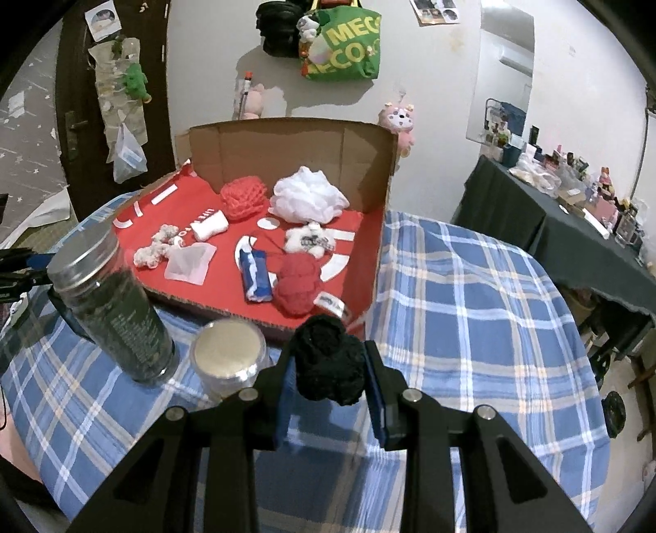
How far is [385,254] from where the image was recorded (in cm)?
29.8

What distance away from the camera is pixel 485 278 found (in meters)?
0.271

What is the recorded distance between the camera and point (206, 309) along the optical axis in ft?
0.568

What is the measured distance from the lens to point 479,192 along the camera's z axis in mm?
930

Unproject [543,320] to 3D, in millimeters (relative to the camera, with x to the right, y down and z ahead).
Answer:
(262, 44, 222)

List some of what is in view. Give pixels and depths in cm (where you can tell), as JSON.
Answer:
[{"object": "box", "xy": [287, 144], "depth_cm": 32.8}, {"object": "jars", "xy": [111, 304]}, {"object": "black scrunchie", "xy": [328, 361], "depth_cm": 9.8}]

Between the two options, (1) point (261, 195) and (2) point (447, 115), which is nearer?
(1) point (261, 195)

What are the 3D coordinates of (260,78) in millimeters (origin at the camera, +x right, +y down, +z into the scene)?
(-346, -1046, 916)

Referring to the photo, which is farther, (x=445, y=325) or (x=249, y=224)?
(x=249, y=224)

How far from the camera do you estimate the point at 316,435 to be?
5.87 inches

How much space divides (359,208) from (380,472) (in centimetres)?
34.2

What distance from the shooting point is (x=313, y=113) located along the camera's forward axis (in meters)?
1.019

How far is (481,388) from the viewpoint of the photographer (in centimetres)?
17.4

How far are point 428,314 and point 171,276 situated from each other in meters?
0.277

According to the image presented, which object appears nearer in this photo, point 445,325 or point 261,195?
point 445,325

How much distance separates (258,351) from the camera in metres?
0.113

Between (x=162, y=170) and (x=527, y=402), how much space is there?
74.71 inches

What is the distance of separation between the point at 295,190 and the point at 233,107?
1234 millimetres
